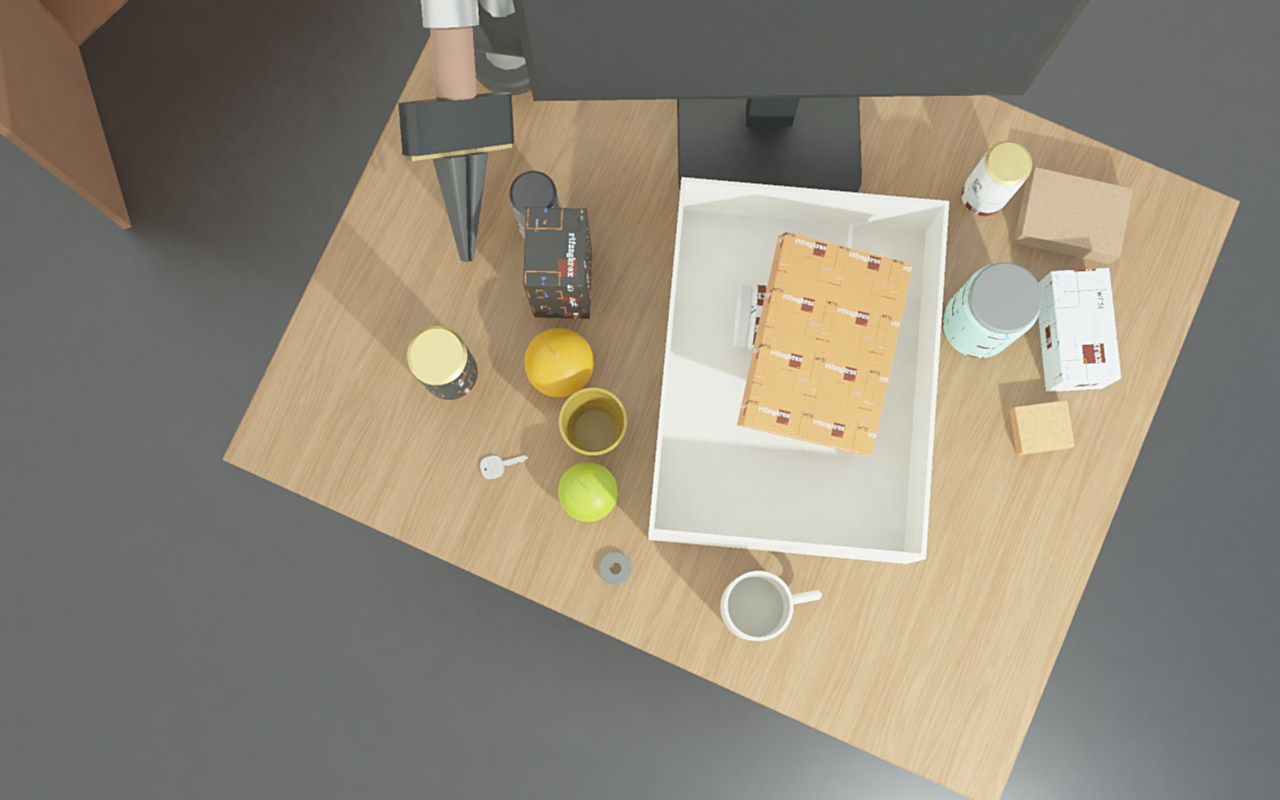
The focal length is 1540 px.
what is distance of the key near (497, 466) to the camera
Roughly is fine.
=> Roughly 180 centimeters.
what is distance of the can near (442, 362) to the camera
Roughly is fine.
=> Roughly 170 centimeters.
what is distance of the box near (1073, 215) to the camera
Roughly is fine.
=> Roughly 180 centimeters.
